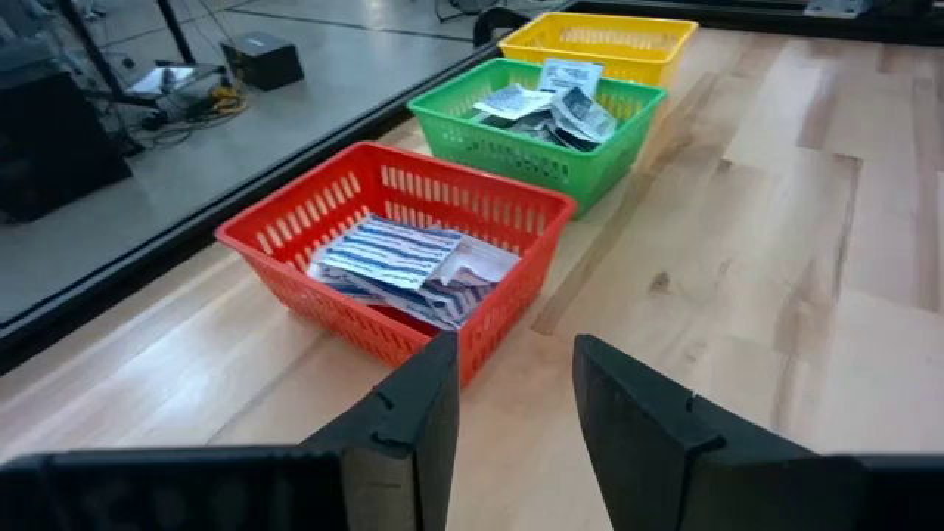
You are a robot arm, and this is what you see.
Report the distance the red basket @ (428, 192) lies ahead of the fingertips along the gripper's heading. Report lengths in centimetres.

19.4

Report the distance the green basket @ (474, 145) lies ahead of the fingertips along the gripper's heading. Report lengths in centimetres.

24.2

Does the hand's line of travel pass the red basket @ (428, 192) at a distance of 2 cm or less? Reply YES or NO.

NO.

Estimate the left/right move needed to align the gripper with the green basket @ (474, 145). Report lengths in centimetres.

1.2 to the left

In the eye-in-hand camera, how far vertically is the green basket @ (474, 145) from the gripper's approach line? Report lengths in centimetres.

2.4 up

